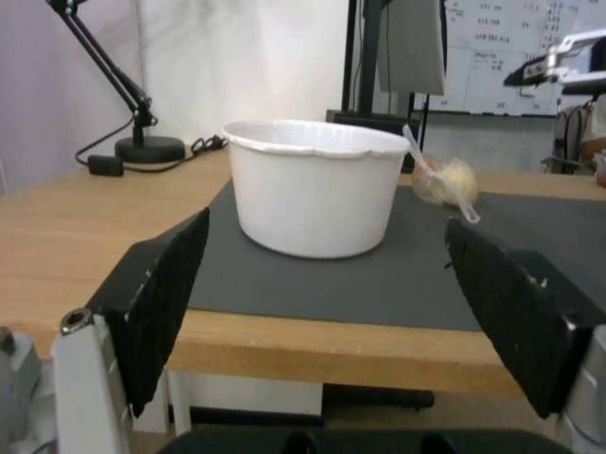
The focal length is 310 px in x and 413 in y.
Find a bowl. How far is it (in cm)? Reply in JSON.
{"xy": [314, 185], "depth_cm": 30.6}
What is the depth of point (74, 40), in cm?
75.9
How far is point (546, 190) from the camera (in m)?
0.662
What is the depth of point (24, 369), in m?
0.071
